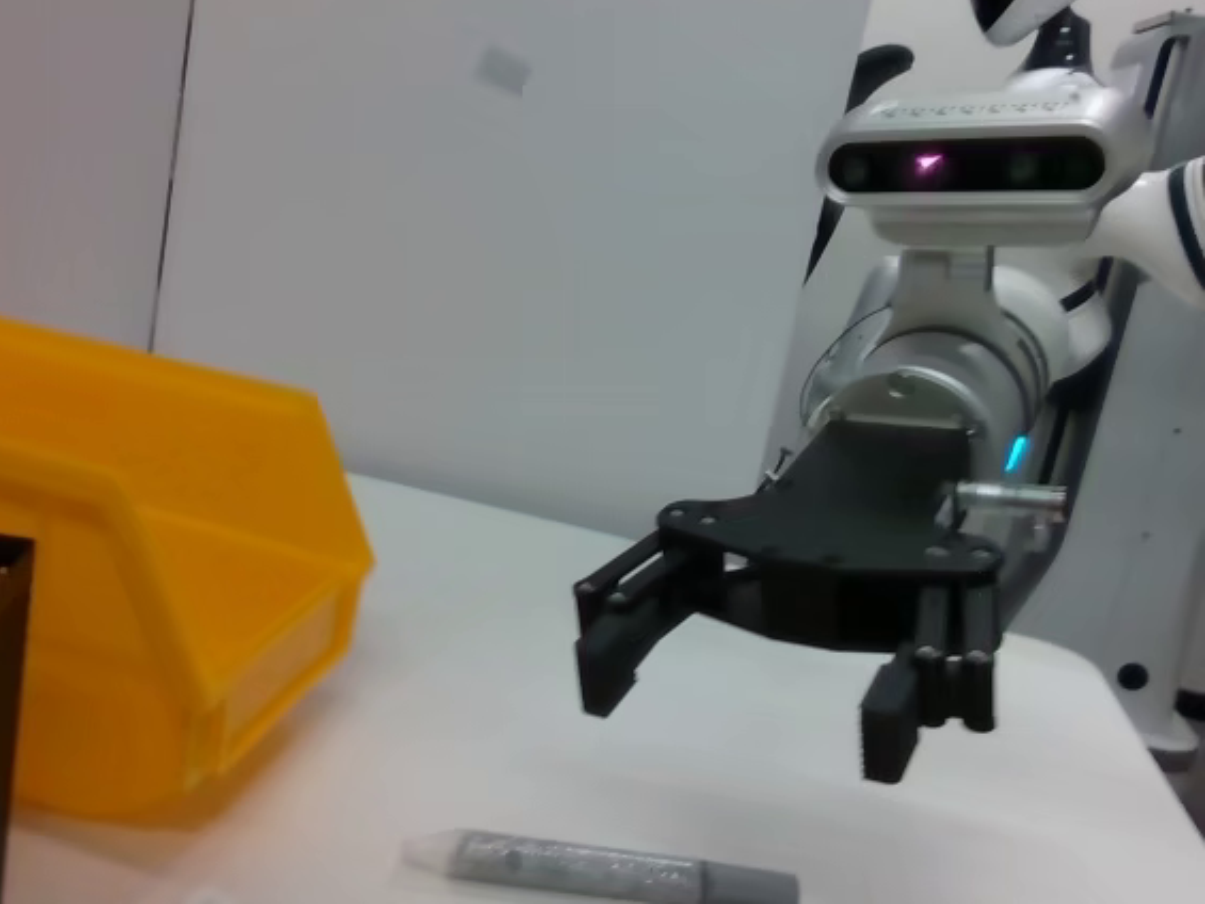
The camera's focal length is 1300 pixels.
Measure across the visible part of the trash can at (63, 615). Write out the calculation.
Actual size ≈ 17.5 cm
Endpoints: (19, 804), (126, 349)
Apparent size = √((126 − 19)² + (804 − 349)²) = 467 px
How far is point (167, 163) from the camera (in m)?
0.81
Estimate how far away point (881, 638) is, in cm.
34.0
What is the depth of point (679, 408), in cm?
80.7
